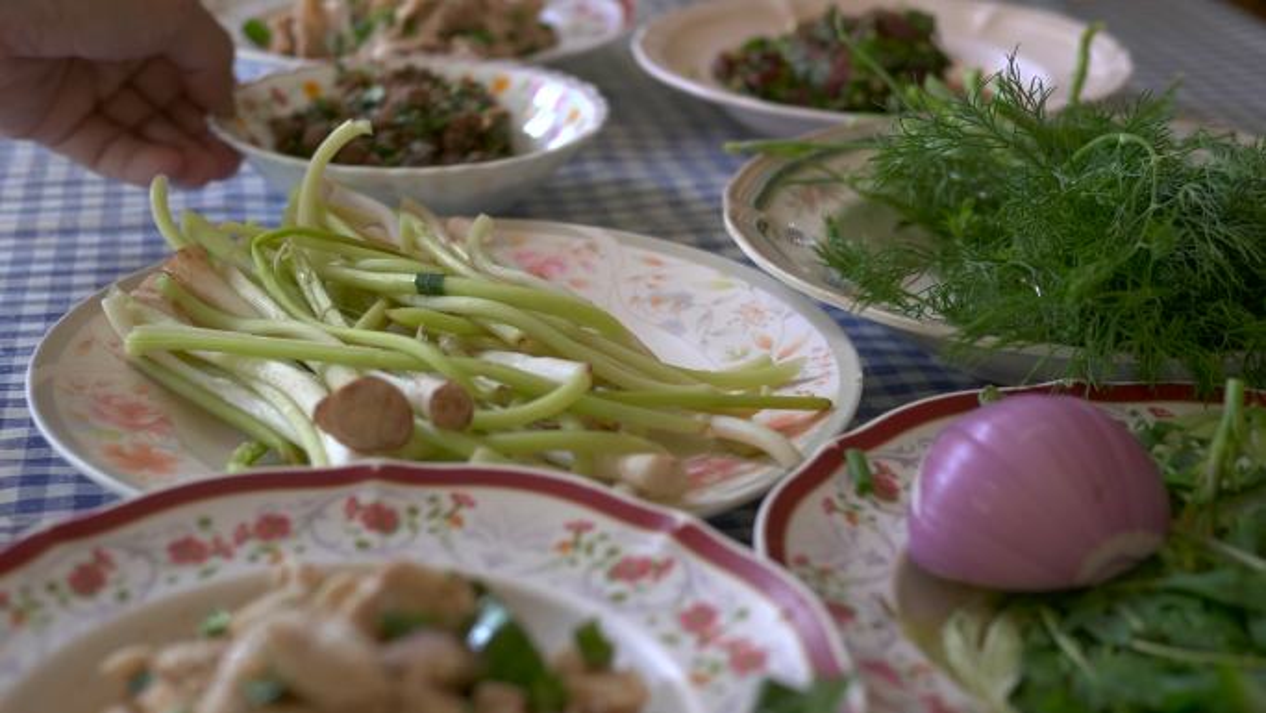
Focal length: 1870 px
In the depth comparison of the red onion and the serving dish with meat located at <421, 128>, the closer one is the red onion.
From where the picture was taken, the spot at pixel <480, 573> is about 18.6 inches away.
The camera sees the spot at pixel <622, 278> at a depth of 26.4 inches.
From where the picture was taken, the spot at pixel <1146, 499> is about 19.0 inches away.
